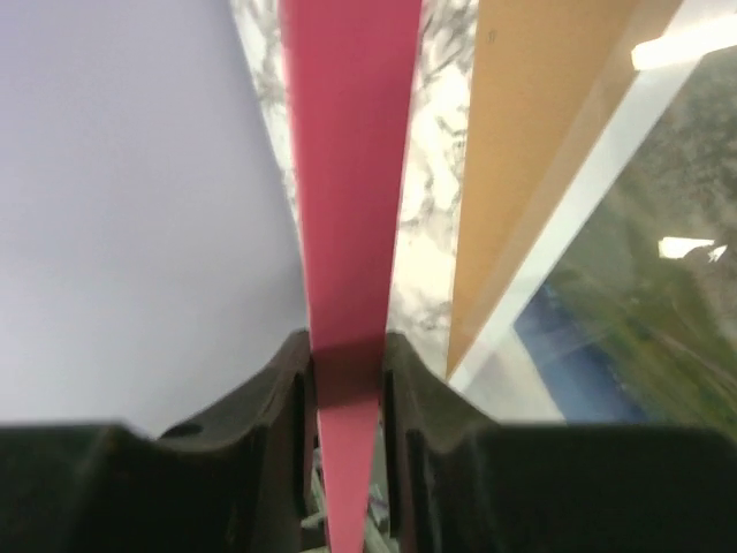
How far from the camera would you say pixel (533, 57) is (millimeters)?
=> 205
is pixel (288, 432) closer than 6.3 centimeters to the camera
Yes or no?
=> no
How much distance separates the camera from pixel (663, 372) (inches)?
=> 7.6
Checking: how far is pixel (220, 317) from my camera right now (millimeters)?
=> 824
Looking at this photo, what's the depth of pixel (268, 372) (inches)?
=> 4.0
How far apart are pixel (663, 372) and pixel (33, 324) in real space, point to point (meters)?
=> 0.847
